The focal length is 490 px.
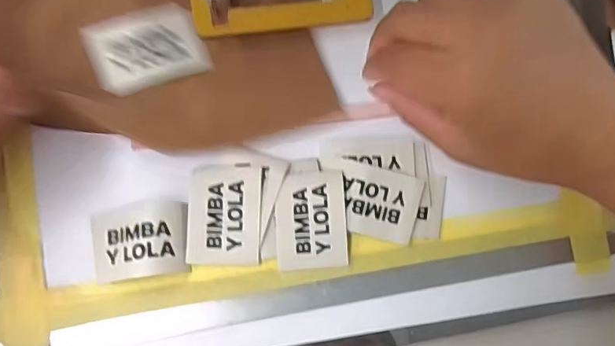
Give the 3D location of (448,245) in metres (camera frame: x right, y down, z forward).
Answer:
(0.087, 0.045, 0.287)

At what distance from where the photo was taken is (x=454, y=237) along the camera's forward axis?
0.945 feet

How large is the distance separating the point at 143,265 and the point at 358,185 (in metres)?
0.129

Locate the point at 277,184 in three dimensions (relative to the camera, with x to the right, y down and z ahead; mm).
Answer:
(-16, 8, 293)

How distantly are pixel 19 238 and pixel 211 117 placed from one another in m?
0.127

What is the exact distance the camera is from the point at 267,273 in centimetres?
28.6

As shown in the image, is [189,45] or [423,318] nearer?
[423,318]

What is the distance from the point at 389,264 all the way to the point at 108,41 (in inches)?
8.40

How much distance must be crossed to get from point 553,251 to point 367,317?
12.4 cm

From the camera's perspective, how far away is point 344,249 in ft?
0.932

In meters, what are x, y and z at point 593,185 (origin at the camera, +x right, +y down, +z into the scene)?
(0.136, 0.006, 0.217)

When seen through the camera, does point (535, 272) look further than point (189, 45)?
No

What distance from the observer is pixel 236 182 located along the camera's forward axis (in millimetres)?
293

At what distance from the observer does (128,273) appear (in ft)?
0.926

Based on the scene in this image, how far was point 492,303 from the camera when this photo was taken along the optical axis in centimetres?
28.5

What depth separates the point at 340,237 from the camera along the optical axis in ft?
0.935

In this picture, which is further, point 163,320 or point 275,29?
point 275,29

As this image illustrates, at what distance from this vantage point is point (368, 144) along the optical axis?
300 millimetres

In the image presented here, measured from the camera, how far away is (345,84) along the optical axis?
0.315m

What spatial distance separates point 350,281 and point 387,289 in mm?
23

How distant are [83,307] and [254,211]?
108 millimetres
